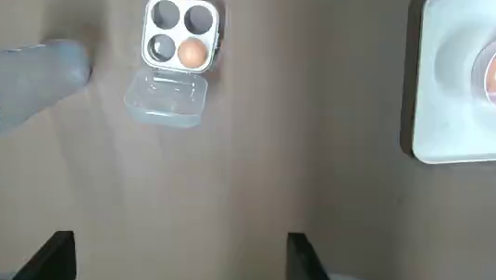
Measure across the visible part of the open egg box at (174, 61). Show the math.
Physical size ≈ 9.7 cm
Edges: (142, 53), (207, 69)
Size in pixels = √((207 − 142)² + (69 − 53)²) = 67 px
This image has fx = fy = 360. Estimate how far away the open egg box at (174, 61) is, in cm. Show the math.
Distance from the camera = focal length × physical size / size in pixels = 360 × 9.7 / 67 = 52.1 cm
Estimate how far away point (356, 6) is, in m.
0.517
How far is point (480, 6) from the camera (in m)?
0.506
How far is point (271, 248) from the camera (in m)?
0.631
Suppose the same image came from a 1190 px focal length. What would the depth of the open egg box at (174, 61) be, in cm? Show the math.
Distance from the camera = focal length × physical size / size in pixels = 1190 × 9.7 / 67 = 172.3 cm
